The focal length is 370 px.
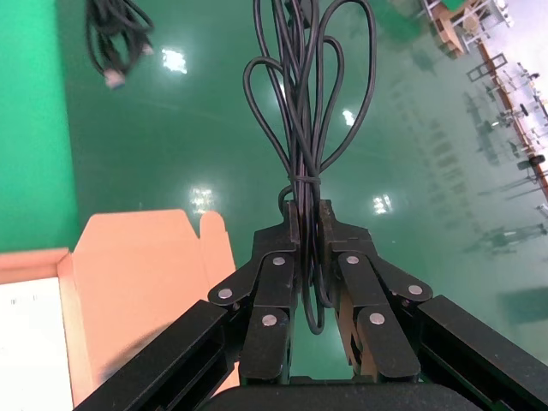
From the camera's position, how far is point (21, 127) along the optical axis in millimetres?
537

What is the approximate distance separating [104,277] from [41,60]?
1.215 feet

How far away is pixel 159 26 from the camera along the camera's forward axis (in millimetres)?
803

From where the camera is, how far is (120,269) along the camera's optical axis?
49.5 cm

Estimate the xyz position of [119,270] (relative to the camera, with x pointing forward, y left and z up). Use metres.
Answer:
(0.494, 0.203, -0.085)

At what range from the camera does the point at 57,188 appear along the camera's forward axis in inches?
21.25

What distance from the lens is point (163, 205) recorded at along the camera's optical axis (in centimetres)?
64.7

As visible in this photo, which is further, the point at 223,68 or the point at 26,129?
the point at 223,68

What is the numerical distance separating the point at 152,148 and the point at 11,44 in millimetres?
250

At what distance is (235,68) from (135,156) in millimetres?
411

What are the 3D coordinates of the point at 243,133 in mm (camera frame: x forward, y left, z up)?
(864, 69, 166)

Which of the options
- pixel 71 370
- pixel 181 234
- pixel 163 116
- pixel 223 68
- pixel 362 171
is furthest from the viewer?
pixel 362 171

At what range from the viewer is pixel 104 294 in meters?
0.473

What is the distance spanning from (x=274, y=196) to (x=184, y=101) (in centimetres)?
28.0

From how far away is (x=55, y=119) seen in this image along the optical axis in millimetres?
574

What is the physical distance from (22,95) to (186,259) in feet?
1.113

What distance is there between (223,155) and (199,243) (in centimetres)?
26.5

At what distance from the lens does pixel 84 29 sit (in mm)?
670

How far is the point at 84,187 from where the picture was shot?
0.566 meters

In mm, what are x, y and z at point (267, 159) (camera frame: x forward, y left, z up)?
(887, 15, 108)

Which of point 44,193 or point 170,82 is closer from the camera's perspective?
point 44,193

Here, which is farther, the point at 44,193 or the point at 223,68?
the point at 223,68

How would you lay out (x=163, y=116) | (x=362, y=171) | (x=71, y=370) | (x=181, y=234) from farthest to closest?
(x=362, y=171)
(x=163, y=116)
(x=181, y=234)
(x=71, y=370)
